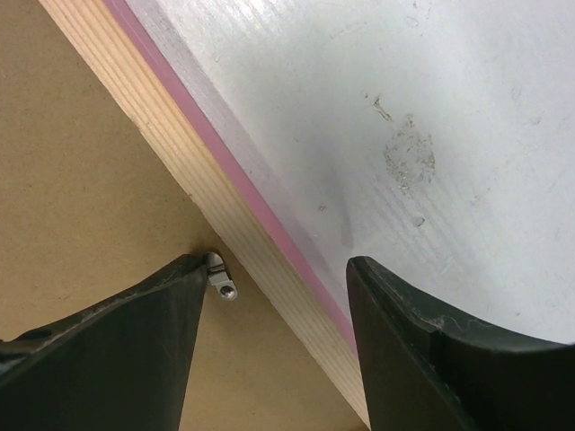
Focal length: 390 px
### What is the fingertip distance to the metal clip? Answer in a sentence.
I estimate 24 millimeters.

